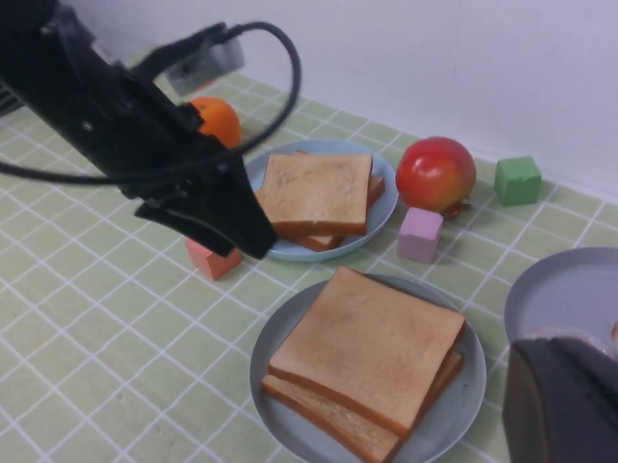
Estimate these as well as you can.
Input: point <365, 348> vs point <541, 182>, which is further away
Output: Point <541, 182>
Input: Measure the straight-line distance from point <503, 134> to point <541, 182>. A rough figure will do.
Output: 7 cm
Input: Check whether the distance from the camera to point <458, 335> exceeds 21 cm. (yes/no)
Output: Yes
Input: I want to know how far point <579, 321> is from the camera. A rough figure will do.
Output: 48 cm
Input: How far is point <503, 134> from me, looking through this camera? A rough figure will do.
Output: 63 cm
Input: Could you work out the distance between point <579, 321> and point <262, 269>? A rough figure will do.
Output: 29 cm
Input: Depth estimate for point <262, 269>, please. A rough figure will do.
Output: 57 cm
